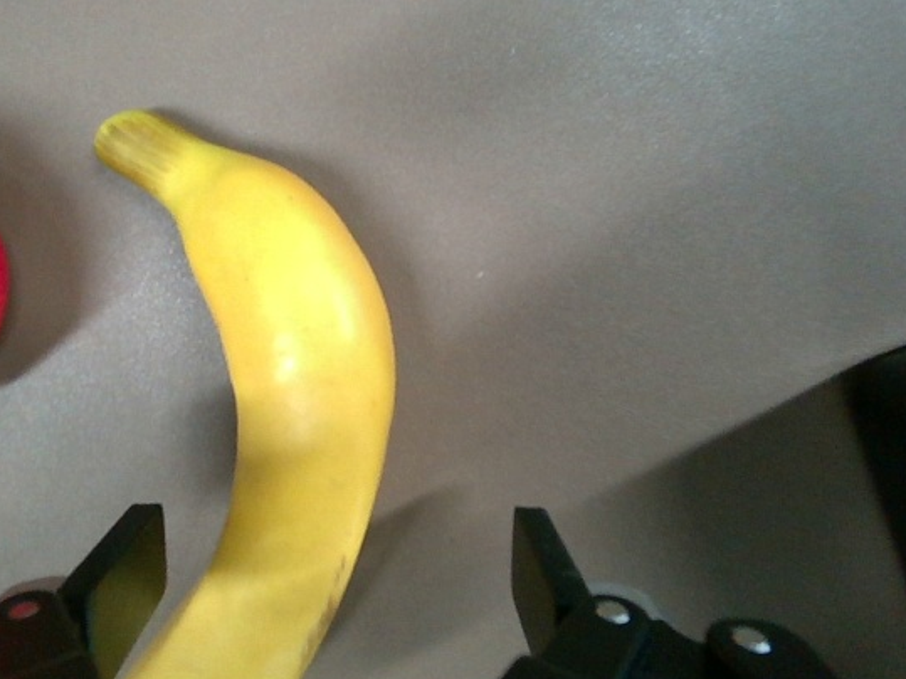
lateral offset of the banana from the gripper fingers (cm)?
Left by 1.0 centimetres.

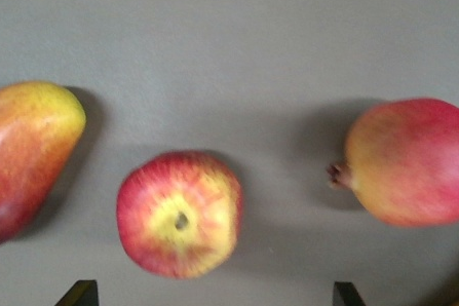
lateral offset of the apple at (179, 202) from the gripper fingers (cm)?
Left by 2.2 centimetres.

